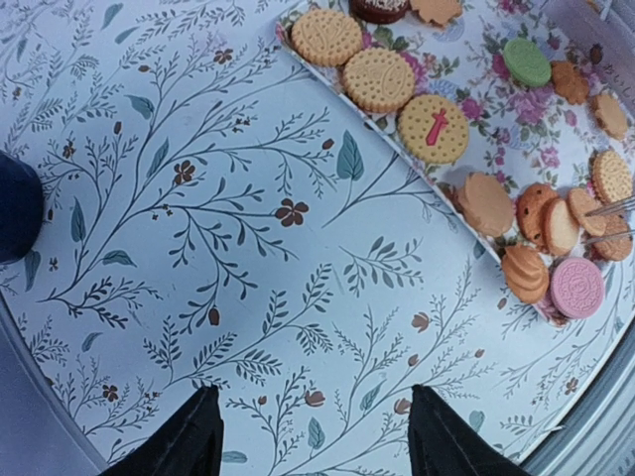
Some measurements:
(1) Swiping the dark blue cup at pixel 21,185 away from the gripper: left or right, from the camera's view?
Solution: Left
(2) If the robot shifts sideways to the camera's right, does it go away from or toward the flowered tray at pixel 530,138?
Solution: Toward
